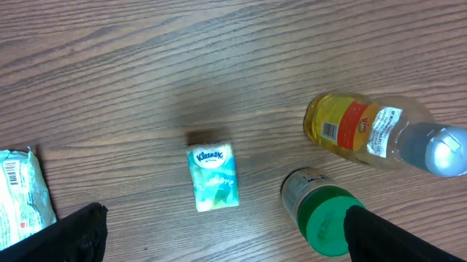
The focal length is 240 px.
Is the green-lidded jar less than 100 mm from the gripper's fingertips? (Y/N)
N.

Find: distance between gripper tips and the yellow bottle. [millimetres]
135

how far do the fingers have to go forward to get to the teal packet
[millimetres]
154

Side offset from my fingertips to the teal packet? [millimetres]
left: 23

